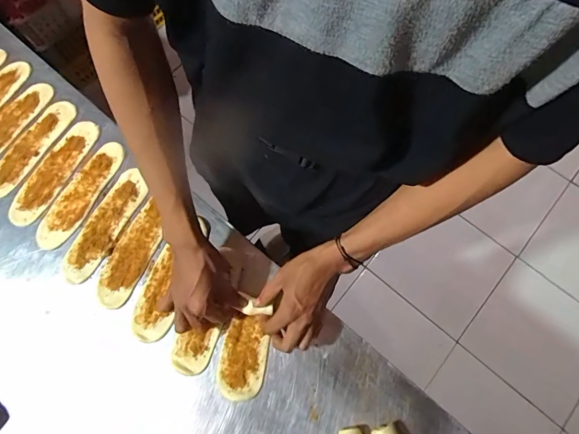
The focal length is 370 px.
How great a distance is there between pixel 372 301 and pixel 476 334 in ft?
1.280

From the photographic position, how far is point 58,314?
0.567 meters

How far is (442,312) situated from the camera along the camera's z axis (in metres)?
1.397

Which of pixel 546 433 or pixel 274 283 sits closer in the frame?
pixel 274 283

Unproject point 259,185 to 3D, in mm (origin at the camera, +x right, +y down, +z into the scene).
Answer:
(-41, -43, 504)

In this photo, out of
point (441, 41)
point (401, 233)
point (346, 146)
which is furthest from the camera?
point (401, 233)

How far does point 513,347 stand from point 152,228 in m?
1.354

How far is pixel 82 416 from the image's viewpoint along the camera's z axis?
1.748 ft

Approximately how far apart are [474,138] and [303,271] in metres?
0.264

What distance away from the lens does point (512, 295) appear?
1.430 m

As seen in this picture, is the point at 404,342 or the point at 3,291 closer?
the point at 3,291

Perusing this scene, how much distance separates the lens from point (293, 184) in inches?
18.24

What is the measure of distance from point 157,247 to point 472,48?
0.517 meters

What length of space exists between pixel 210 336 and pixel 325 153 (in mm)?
346

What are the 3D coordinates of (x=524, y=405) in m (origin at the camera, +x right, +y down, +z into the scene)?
(0.797, 0.642, 1.313)

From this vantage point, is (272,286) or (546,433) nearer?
(272,286)

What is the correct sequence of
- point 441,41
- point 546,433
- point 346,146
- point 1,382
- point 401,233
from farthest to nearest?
1. point 546,433
2. point 1,382
3. point 401,233
4. point 346,146
5. point 441,41

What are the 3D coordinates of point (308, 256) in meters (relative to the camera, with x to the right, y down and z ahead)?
(0.025, 0.055, 0.512)

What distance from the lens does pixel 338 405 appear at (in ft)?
1.799

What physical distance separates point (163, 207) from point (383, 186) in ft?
0.906

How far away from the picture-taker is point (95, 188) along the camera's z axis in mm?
627

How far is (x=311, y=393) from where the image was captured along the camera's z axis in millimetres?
552

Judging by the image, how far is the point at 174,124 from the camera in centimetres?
44.6
